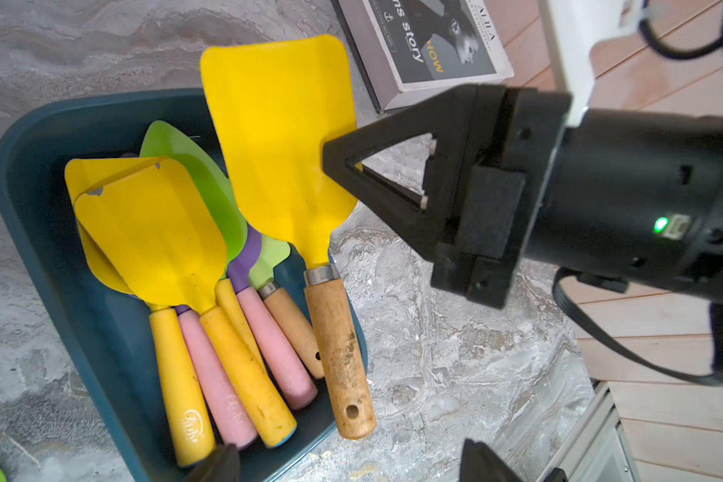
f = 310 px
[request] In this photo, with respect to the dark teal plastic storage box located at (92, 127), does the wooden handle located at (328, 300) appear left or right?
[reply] right
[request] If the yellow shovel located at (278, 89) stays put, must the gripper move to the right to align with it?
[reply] no
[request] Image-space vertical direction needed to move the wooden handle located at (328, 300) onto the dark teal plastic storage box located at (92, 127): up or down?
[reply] up
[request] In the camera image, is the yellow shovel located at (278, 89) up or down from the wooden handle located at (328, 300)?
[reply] up
